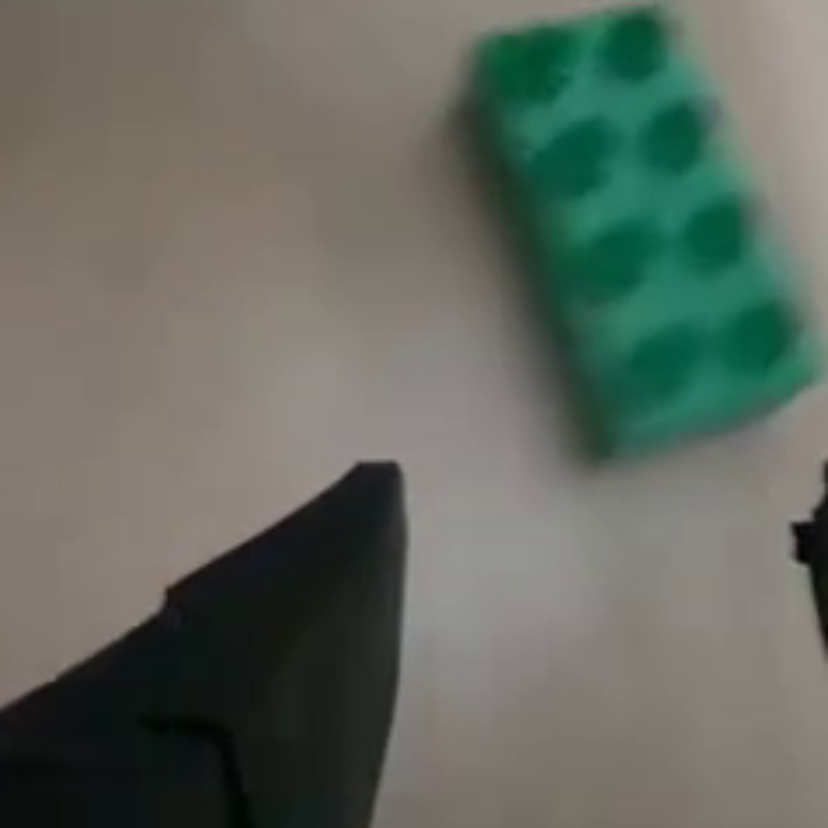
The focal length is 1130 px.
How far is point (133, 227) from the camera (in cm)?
16.3
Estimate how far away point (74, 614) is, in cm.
14.4
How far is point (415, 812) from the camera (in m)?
0.143
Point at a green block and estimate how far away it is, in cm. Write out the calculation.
Position in the image: (659, 266)
Edge pixels: (571, 22), (718, 427)
Apparent size = sqrt((718 - 571)**2 + (427 - 22)**2) = 431 px
Real size ~ 6.3 cm
Depth = focal length * real size / apparent size = 1130 * 6.3 / 431 = 16.5 cm
